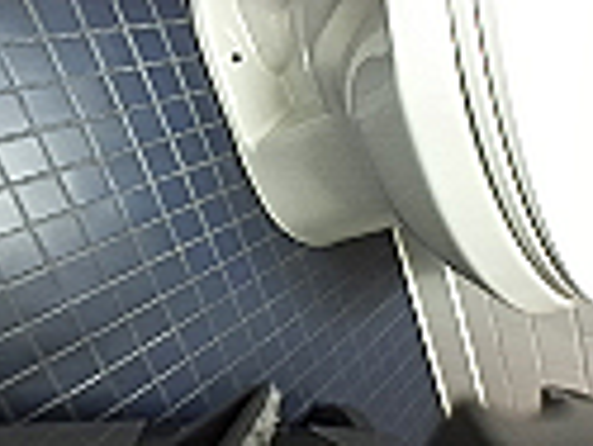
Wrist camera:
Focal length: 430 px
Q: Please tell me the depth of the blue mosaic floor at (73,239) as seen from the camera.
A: 54.5 centimeters.
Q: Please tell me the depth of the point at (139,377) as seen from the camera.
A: 58.9 centimeters.
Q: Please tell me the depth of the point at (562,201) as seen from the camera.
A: 37.0 centimeters.
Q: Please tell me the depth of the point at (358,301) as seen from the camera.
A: 86.9 centimeters.
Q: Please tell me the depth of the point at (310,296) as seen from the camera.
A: 79.0 centimeters.
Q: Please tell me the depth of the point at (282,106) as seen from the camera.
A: 72.1 centimeters.
